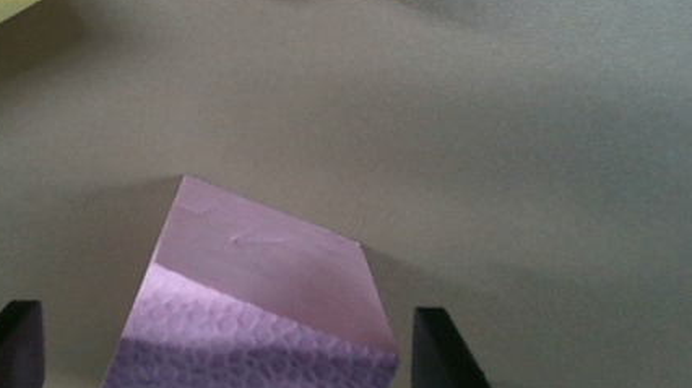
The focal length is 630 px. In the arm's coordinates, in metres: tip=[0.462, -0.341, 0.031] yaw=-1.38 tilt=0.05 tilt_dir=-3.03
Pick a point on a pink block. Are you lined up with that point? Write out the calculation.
Pink block: at (250, 374)
Spot straight below the gripper: (228, 339)
Offset right in the image ≈ 0.006 m
Offset up in the image ≈ 0.007 m (as if seen from straight overhead; perspective puts the point's pixel below the landing spot)
Image right, in the arm's axes = (cos(yaw), sin(yaw)) = (cos(-1.38), sin(-1.38)) = (0.190, -0.982)
Image up, in the arm's axes = (-sin(yaw), cos(yaw)) = (0.982, 0.190)
Move = offset right × image right + offset up × image up = 0.006 × (0.190, -0.982) + 0.007 × (0.982, 0.190) = (0.008, -0.005) m
Target = tip + move = (0.462, -0.341) + (0.008, -0.005) = (0.470, -0.346) m
Distance to move = √(0.008² + (-0.005)²) = 0.009 m
Lined up (within 0.02 m)? 0.009 < 0.02, so yes
